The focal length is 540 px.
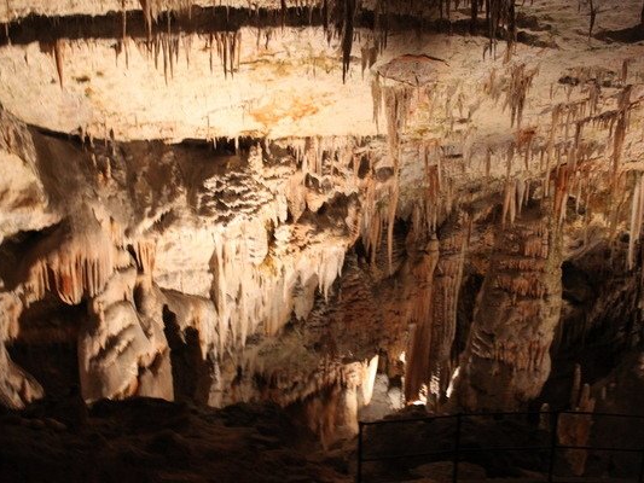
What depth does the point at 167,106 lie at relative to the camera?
20.3 ft

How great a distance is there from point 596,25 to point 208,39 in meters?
3.19

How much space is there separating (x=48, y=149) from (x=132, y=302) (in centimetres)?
205

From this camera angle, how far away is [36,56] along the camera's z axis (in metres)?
4.78

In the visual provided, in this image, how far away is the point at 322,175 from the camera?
8.10 meters

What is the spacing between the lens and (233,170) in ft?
23.9

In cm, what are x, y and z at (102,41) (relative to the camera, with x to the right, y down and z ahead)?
(-183, -166, 455)

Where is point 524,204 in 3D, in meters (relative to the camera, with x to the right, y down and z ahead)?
(3.83, -0.70, 10.18)

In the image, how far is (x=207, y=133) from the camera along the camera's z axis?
7.13 metres

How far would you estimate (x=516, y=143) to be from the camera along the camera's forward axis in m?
8.04

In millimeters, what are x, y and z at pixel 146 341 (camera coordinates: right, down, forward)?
(-2193, 1249, 6839)

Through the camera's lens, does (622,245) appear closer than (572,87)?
No

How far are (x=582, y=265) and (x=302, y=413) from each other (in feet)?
22.9

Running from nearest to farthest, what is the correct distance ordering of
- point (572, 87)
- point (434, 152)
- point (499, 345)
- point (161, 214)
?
point (572, 87), point (161, 214), point (434, 152), point (499, 345)

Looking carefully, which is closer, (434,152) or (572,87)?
(572,87)

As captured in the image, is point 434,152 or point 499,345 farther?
point 499,345

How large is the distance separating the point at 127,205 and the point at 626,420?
25.5 feet

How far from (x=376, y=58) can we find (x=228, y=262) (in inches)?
157

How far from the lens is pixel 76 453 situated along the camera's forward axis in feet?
11.4

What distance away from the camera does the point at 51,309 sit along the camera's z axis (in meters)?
6.54

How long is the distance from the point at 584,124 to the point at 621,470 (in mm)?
5051

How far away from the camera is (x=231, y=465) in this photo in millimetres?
3975

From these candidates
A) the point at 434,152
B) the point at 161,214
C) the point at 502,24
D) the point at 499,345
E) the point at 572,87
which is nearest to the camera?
the point at 502,24
